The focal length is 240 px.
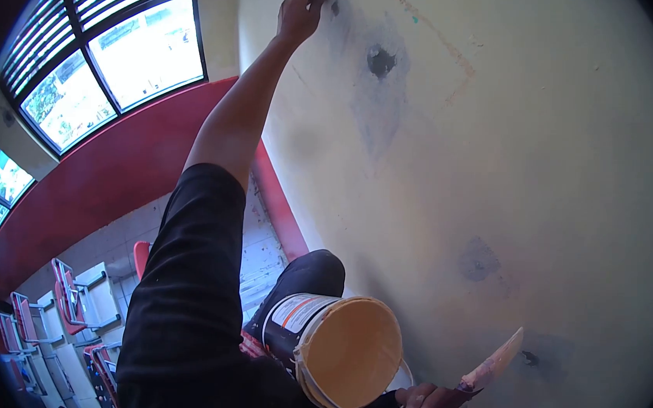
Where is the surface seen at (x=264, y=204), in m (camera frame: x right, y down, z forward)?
(-0.678, 0.003, 2.546)

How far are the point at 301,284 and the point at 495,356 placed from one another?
1.291ft

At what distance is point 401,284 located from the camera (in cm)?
44.3

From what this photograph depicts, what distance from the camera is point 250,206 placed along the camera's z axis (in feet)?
8.49

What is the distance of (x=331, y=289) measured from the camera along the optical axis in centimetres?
51.7

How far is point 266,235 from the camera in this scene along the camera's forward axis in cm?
239.9

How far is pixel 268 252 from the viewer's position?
235.3cm

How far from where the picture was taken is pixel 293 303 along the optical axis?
378 millimetres

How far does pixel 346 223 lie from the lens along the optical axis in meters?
0.60

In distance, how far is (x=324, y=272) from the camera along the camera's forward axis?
1.678ft

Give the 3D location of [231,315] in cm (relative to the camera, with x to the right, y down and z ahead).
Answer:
(-8.4, 9.6, 18.0)

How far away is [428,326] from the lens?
38.7 cm

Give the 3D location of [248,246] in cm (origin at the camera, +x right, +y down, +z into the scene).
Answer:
(-82.6, 43.7, 238.9)
